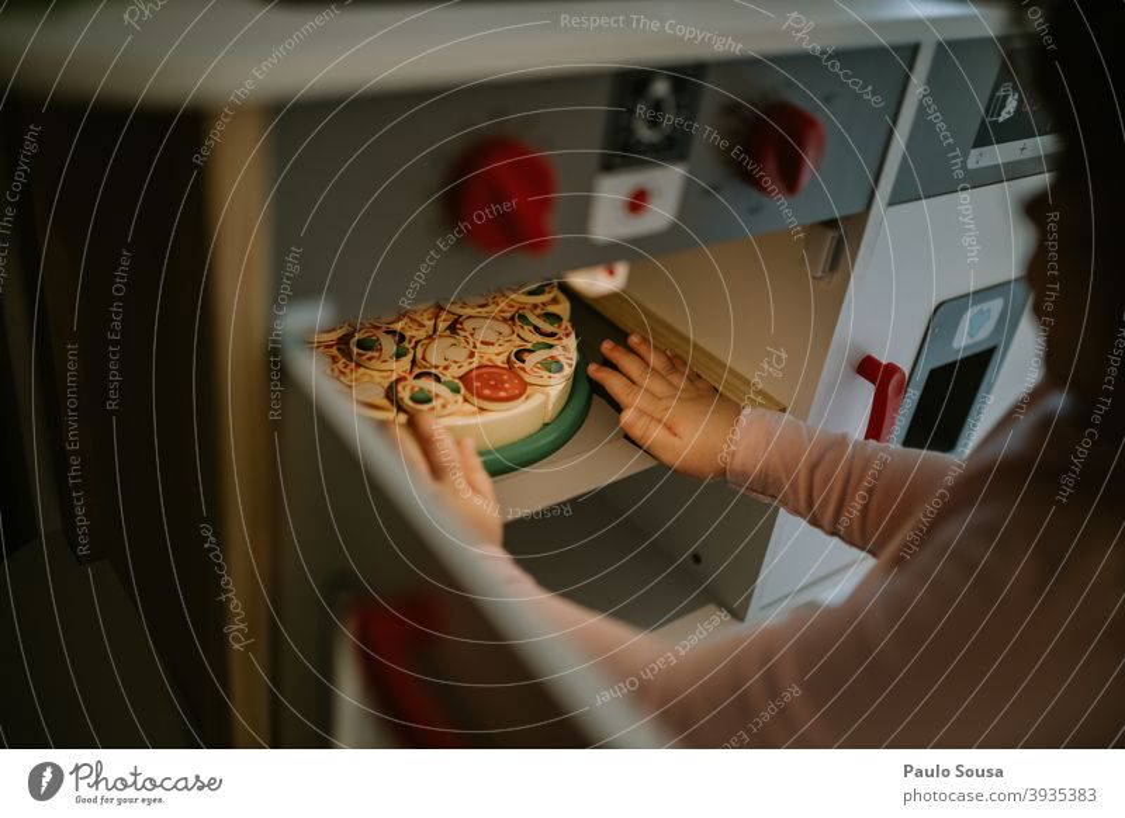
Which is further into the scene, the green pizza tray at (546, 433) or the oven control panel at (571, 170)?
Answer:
green pizza tray
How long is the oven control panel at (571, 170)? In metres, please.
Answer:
0.358
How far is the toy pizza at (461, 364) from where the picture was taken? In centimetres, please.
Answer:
110.0
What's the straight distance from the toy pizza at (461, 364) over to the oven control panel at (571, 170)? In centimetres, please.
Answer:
24.8
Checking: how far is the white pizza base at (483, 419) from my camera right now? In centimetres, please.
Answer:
106.2
